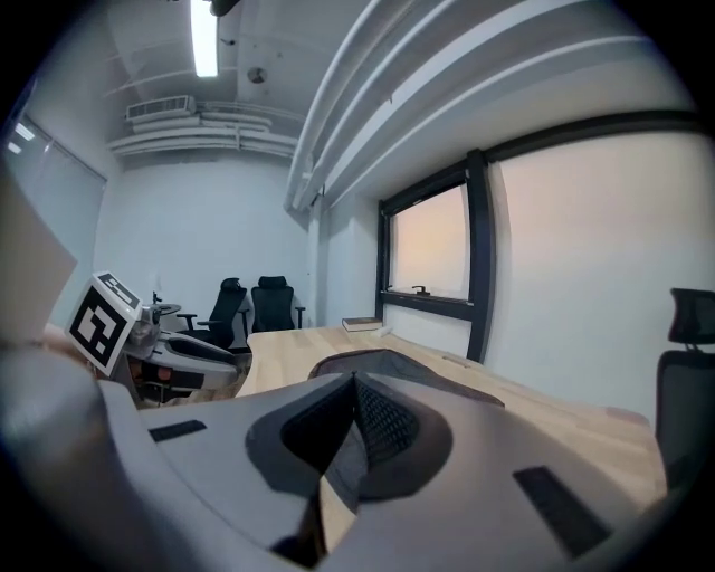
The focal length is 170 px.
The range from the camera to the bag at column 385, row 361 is 0.500 m.
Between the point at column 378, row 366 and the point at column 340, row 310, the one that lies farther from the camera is the point at column 340, row 310.
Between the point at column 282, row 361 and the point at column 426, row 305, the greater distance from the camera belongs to the point at column 426, row 305.
